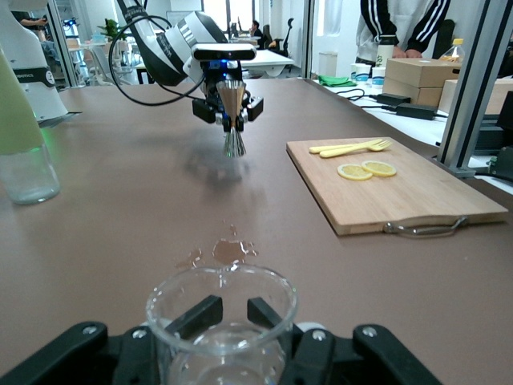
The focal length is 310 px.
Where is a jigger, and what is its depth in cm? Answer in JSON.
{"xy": [232, 90], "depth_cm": 43.8}
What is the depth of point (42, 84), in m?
0.879
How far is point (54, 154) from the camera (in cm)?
67.8
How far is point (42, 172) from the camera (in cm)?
47.9
